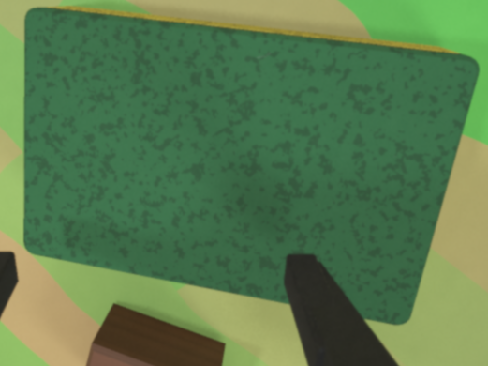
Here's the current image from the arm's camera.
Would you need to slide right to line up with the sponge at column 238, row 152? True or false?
true

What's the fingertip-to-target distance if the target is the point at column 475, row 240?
3.7 inches

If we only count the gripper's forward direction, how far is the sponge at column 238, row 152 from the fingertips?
0.5 inches

